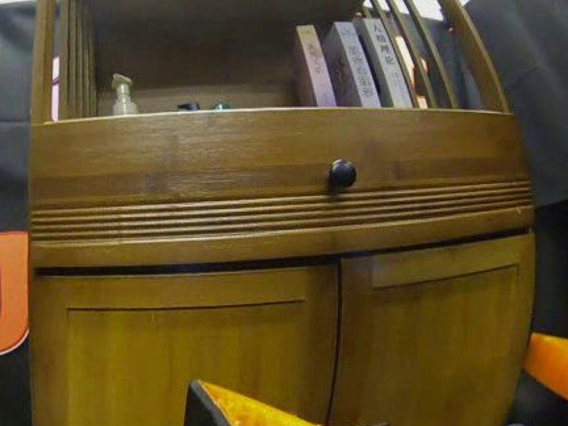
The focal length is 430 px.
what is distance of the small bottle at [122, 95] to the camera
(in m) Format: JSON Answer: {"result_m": 0.687}
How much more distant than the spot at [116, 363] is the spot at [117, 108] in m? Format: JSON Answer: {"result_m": 0.376}
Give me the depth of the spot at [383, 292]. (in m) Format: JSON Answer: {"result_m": 0.397}
